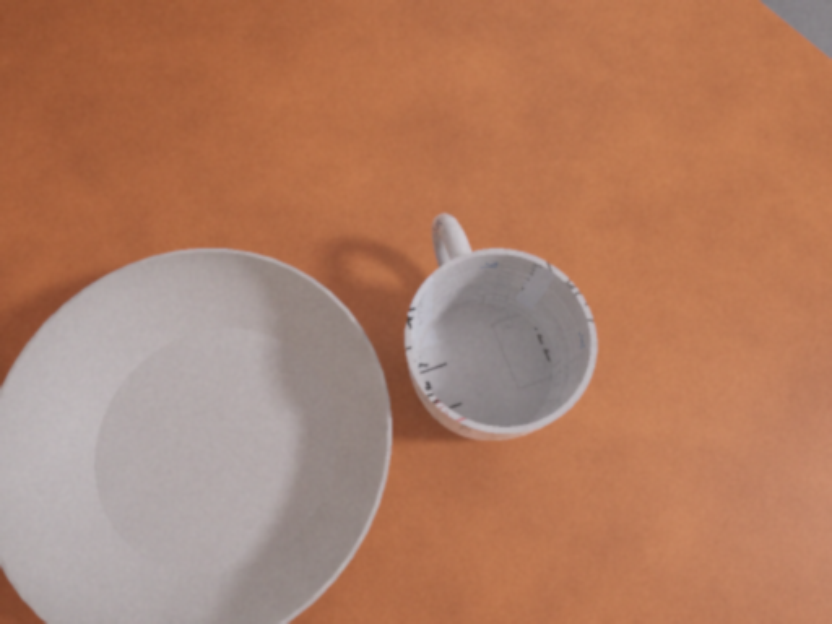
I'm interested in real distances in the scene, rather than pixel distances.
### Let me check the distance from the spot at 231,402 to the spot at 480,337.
123 mm.

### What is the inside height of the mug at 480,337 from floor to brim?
53 mm.

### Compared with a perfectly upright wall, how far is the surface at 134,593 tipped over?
46 deg.

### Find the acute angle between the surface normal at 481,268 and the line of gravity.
88 deg.

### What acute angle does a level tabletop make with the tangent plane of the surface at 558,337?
85 deg.

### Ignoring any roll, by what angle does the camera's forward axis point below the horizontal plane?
72 deg.

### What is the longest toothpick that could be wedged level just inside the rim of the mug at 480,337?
72 mm.

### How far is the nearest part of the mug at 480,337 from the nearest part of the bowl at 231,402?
11 mm.

